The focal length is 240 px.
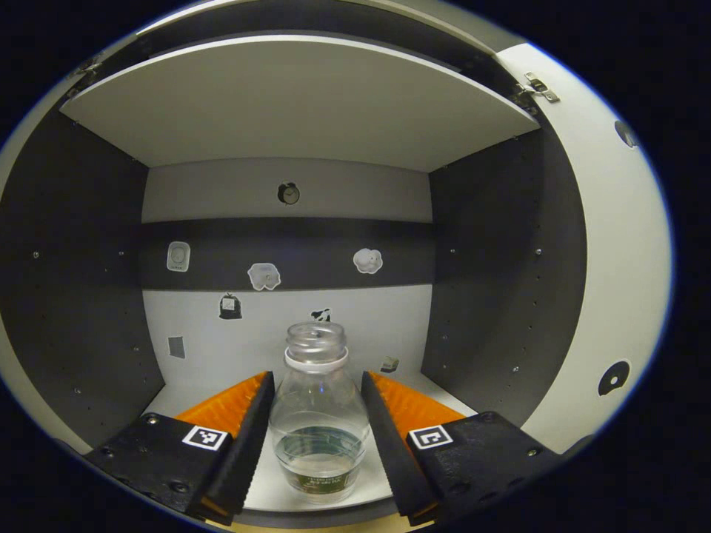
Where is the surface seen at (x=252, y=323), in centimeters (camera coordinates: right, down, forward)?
(-14.4, 9.2, 30.3)

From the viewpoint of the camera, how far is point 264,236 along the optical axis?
304 mm

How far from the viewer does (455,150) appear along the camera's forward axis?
282mm

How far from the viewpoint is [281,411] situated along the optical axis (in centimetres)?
10.7

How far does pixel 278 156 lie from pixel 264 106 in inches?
5.16

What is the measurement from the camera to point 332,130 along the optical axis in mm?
243

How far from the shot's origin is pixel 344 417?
0.11 metres

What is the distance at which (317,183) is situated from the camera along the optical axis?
32.3cm

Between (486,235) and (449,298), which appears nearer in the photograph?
(486,235)

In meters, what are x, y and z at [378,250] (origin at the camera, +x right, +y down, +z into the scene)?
(0.035, -0.027, 0.353)

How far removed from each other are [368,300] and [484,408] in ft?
0.85

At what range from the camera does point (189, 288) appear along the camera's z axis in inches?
10.82

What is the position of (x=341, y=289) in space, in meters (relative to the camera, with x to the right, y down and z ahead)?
(-0.019, 0.038, 0.338)

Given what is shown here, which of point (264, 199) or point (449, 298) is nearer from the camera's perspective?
point (264, 199)

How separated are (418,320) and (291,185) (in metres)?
0.32

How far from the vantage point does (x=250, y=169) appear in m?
0.29

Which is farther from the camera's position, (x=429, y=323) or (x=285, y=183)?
(x=429, y=323)

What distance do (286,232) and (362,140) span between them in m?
0.18

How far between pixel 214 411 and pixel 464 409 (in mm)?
338

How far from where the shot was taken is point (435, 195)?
0.38m

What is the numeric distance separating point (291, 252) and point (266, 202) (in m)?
0.09
